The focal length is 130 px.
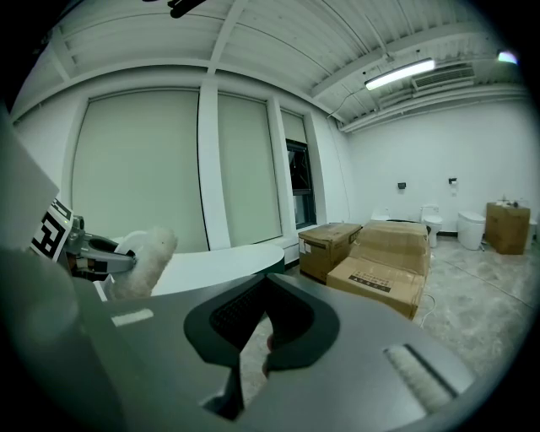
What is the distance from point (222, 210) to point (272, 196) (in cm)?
71.3

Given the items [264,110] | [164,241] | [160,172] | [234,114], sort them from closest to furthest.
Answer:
[164,241] → [160,172] → [234,114] → [264,110]

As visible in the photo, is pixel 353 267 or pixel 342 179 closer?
pixel 353 267

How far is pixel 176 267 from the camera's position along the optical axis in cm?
77.1

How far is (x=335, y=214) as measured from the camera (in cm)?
213.0

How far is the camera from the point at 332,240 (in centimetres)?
105.7

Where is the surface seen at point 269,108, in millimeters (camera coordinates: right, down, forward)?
(-1, -1538, 1554)

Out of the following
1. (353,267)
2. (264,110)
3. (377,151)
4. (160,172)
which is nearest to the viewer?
(353,267)

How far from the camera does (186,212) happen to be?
1149 mm

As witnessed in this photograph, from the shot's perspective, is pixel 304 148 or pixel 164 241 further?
pixel 304 148

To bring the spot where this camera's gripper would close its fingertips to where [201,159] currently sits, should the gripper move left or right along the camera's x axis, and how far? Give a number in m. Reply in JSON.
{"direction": "left", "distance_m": 0.652}

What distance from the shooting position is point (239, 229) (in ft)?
4.759

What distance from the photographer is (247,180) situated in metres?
1.496

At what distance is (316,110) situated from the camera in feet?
6.424

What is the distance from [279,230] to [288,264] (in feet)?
1.563

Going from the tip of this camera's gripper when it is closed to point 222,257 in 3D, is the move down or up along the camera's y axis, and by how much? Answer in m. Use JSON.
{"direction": "down", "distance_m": 0.323}

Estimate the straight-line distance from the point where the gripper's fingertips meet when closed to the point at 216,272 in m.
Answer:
0.813

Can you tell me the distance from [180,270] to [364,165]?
137.48 inches

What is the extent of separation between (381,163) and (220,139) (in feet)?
9.848

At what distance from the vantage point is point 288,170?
1.580 meters

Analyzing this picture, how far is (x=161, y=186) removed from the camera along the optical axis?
1.012m

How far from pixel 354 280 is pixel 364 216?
2569 mm

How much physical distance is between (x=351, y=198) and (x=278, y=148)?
1.952 metres

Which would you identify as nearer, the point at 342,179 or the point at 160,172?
the point at 160,172

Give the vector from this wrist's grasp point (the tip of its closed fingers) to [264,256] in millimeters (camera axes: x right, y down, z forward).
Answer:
(-34, 292, 879)

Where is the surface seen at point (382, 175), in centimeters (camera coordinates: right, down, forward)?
(235.2, -79.3, 207.0)

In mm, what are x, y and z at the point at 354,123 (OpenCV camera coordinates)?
(1794, -1889, 2048)
